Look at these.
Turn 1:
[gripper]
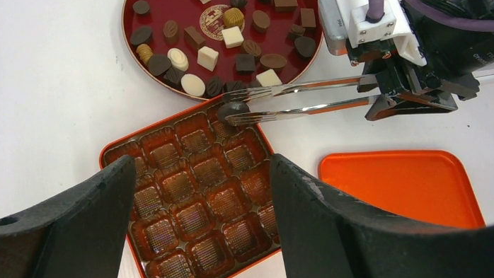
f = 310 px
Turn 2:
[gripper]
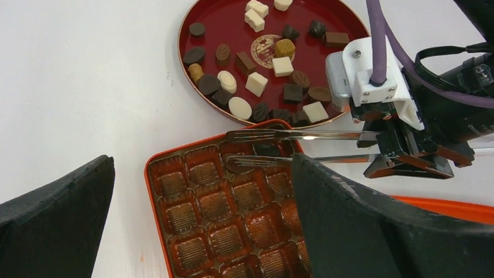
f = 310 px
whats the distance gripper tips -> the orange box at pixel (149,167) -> roughly 0.216 meters
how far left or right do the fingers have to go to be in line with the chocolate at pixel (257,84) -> right 0.077 meters
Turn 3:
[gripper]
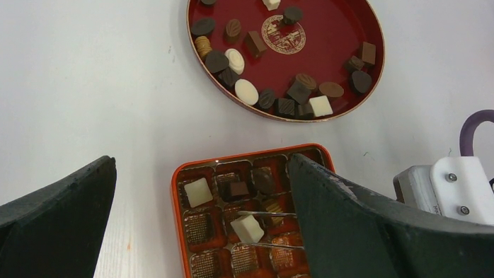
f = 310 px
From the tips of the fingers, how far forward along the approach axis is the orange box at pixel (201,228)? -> roughly 0.042 meters
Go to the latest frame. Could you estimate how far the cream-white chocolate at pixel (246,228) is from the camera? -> roughly 0.340 meters
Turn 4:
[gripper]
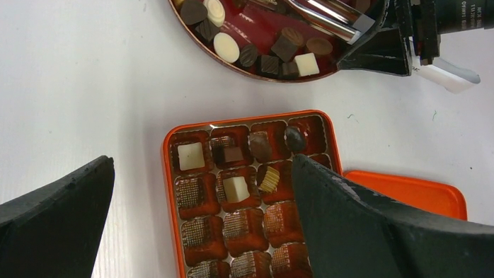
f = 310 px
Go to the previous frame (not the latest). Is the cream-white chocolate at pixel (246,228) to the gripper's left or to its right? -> right
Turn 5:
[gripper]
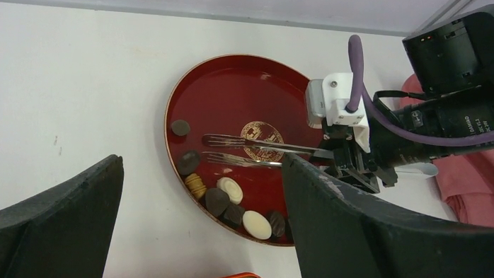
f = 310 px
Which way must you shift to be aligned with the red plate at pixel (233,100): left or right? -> right
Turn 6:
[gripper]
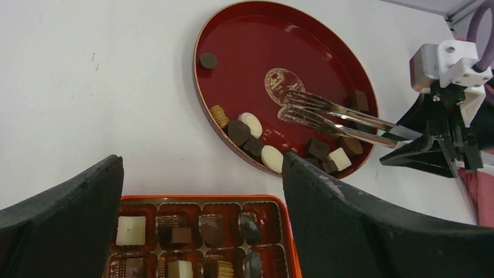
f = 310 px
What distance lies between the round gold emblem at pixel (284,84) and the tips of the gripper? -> roughly 0.346 meters
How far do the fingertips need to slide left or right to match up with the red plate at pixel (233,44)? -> right 0.047 meters
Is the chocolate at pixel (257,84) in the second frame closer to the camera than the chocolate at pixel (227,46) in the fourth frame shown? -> no
